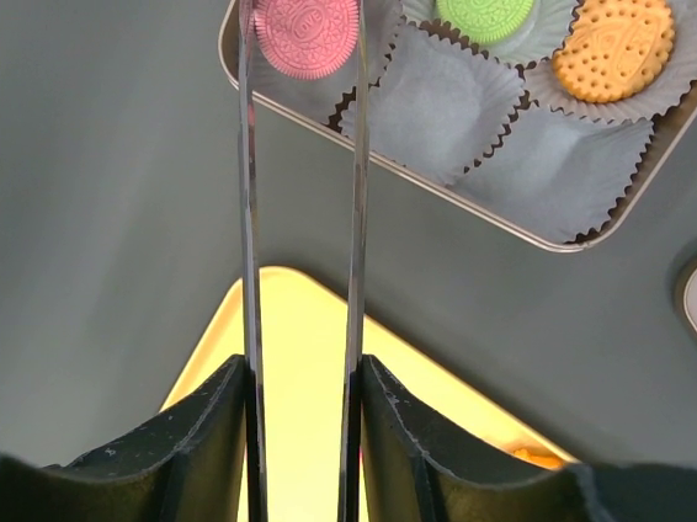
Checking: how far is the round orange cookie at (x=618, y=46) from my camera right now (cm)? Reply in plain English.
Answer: Seen from the camera, the round orange cookie at (x=618, y=46) lies at a depth of 20.8 cm.
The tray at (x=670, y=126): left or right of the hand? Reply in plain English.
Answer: To grasp the tray at (x=670, y=126), the jaws have to slide right.
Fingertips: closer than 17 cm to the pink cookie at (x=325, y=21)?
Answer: Yes
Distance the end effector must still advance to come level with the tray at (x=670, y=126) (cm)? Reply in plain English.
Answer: In the gripper's forward direction, the gap from the tips to the tray at (x=670, y=126) measures 10.1 cm.
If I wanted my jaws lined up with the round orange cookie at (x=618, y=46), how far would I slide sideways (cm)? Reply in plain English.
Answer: For the fingers to line up with the round orange cookie at (x=618, y=46), the hand should shift 13.6 cm to the right.
